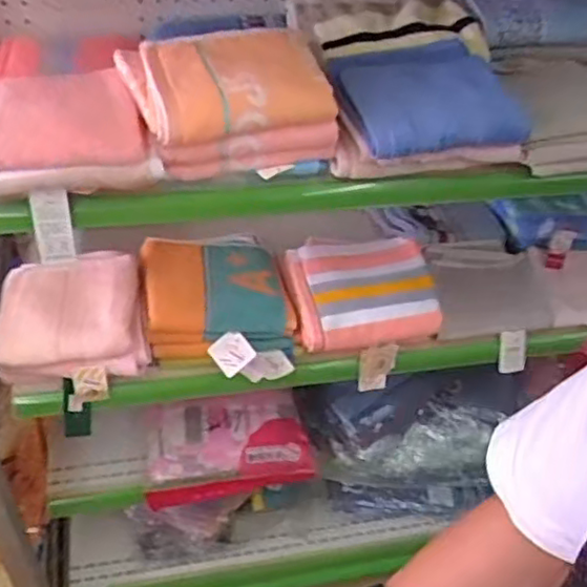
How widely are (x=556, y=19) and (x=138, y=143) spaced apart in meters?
0.598

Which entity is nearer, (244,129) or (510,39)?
(244,129)

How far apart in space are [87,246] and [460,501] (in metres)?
0.876

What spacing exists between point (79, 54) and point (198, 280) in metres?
0.347

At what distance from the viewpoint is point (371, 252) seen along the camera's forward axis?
1.027 m

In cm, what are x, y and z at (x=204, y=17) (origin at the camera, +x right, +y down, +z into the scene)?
(-12.3, -38.0, 93.6)

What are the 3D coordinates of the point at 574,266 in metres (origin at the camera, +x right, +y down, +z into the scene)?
(0.464, -0.045, 1.146)

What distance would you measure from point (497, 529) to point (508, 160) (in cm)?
44.0

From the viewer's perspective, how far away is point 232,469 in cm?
112.5

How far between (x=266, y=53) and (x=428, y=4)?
266mm

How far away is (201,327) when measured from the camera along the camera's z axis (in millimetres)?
919

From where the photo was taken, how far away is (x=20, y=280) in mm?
943

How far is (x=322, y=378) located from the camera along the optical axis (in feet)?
3.278

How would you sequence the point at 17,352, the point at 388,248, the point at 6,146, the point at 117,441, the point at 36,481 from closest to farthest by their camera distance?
the point at 6,146 < the point at 17,352 < the point at 388,248 < the point at 117,441 < the point at 36,481

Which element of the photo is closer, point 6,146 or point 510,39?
point 6,146

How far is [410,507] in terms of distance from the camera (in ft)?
4.569

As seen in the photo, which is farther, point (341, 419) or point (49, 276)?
point (341, 419)

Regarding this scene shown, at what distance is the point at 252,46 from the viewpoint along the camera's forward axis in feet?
2.396

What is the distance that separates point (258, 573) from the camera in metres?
1.343

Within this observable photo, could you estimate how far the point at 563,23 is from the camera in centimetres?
90.1

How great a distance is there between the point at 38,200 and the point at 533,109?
555mm

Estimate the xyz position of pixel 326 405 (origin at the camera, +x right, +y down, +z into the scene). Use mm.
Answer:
(56, 194, 1199)

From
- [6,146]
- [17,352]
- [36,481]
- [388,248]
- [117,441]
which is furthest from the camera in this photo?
[36,481]
